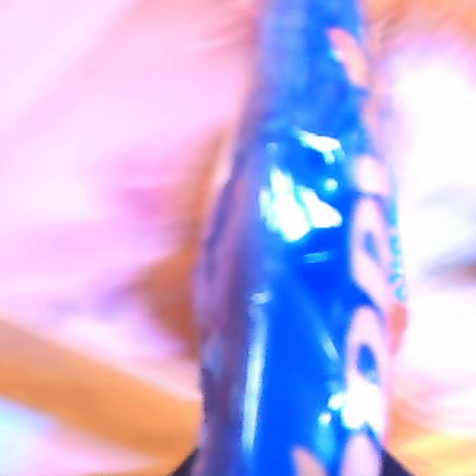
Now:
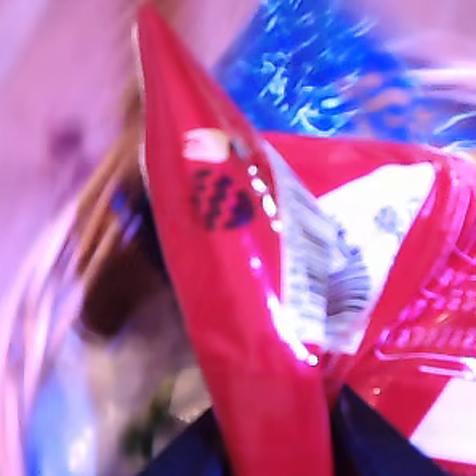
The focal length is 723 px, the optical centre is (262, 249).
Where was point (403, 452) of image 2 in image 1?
on the gripper
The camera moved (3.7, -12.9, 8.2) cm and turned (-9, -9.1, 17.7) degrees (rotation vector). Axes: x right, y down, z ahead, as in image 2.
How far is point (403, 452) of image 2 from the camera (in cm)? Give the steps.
Match in image 1: it moves with the camera, so can't triangulate
Depth ≈ 10.2 cm
